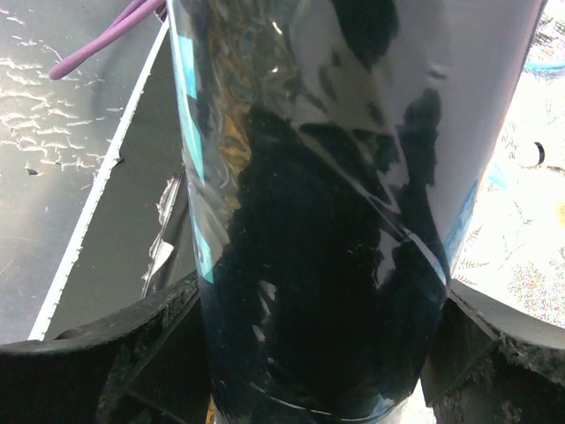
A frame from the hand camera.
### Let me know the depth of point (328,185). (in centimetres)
6.8 cm

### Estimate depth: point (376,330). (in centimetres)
8.2 cm

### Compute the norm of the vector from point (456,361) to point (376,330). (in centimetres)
2.7 cm

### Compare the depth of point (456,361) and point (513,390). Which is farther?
point (456,361)

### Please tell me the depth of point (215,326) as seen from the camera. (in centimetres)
9.6 cm

